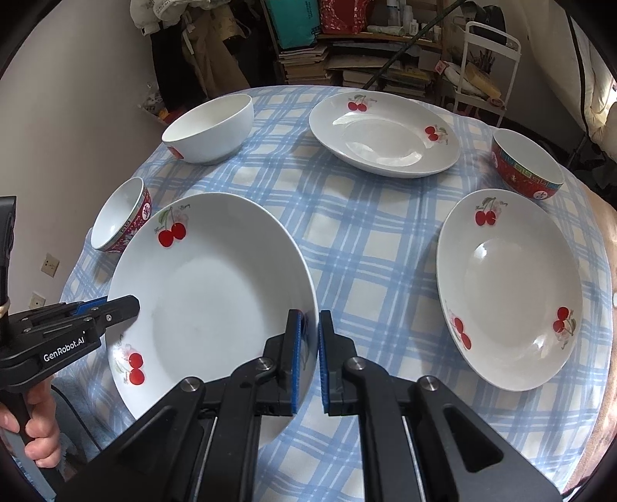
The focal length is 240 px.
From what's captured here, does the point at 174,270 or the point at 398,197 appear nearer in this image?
the point at 174,270

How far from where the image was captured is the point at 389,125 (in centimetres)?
27.5

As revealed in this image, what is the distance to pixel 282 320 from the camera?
14.2cm

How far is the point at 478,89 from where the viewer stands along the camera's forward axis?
18.43 inches

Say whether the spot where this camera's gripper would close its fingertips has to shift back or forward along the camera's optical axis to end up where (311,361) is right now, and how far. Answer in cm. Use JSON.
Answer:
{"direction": "back", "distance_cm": 1.9}

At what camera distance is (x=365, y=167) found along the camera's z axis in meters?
0.21

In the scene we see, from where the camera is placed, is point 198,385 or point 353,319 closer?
point 198,385

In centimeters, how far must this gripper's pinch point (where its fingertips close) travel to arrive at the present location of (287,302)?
2.0

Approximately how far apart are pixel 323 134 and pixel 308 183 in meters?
0.07

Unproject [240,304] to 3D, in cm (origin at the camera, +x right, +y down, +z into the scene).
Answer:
(-4.6, 3.3, 15.7)

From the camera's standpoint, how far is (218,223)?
16.7cm

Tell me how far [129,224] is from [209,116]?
212mm

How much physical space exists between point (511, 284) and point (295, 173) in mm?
251

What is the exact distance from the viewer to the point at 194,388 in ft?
0.21

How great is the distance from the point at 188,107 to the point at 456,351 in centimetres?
119.5

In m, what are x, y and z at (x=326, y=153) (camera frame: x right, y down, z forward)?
(0.022, -0.119, 0.258)

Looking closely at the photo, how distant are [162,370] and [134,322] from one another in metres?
0.05

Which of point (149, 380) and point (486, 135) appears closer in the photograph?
point (149, 380)

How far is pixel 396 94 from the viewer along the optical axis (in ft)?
2.59

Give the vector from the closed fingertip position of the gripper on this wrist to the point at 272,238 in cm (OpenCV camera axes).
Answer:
(-2.3, -4.7, 1.6)

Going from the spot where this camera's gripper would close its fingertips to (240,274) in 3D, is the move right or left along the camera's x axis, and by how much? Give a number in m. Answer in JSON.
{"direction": "left", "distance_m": 0.049}

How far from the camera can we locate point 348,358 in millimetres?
83

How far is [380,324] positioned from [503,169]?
0.726 feet

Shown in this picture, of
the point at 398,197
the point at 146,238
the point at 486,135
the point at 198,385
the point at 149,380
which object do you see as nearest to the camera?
the point at 198,385

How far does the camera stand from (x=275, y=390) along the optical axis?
0.07 meters

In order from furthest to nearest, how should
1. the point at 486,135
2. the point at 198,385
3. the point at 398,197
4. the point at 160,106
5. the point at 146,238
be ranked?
the point at 160,106 > the point at 486,135 > the point at 398,197 > the point at 146,238 > the point at 198,385

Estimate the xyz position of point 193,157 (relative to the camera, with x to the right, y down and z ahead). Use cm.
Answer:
(-14.5, -12.6, 26.1)
